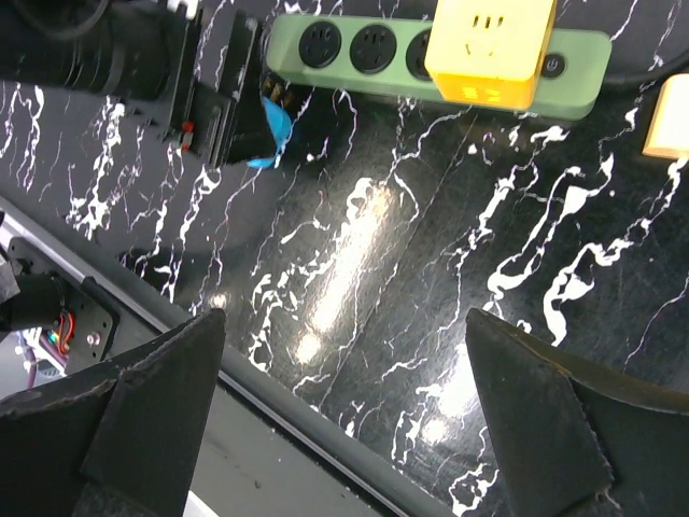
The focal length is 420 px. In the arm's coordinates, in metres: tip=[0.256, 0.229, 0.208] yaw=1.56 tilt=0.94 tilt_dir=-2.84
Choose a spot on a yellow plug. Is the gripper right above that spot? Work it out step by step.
Yellow plug: at (487, 43)
Spot straight below the gripper: (445, 287)
Error right in the image ≈ 0.042 m
Error up in the image ≈ 0.135 m
Image right, in the arm's axes = (cos(yaw), sin(yaw)) = (cos(1.56), sin(1.56)) = (0.011, 1.000)
Image up, in the arm's axes = (-sin(yaw), cos(yaw)) = (-1.000, 0.011)
Move = error right × image right + error up × image up = 0.042 × (0.011, 1.000) + 0.135 × (-1.000, 0.011) = (-0.135, 0.043) m
Goal = tip + move = (0.256, 0.229) + (-0.135, 0.043) = (0.121, 0.272) m
Length of the move = √((-0.135)² + 0.043²) = 0.142 m
Lined up (within 0.02 m)? 0.142 ≥ 0.02, so no
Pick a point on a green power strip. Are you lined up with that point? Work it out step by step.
Green power strip: at (577, 56)
Spot straight below the gripper: (445, 287)
Error right in the image ≈ 0.090 m
Error up in the image ≈ 0.147 m
Image right, in the arm's axes = (cos(yaw), sin(yaw)) = (cos(1.56), sin(1.56)) = (0.011, 1.000)
Image up, in the arm's axes = (-sin(yaw), cos(yaw)) = (-1.000, 0.011)
Move = error right × image right + error up × image up = 0.090 × (0.011, 1.000) + 0.147 × (-1.000, 0.011) = (-0.146, 0.092) m
Goal = tip + move = (0.256, 0.229) + (-0.146, 0.092) = (0.110, 0.321) m
Length of the move = √((-0.146)² + 0.092²) = 0.173 m
Lined up (within 0.02 m)? 0.173 ≥ 0.02, so no
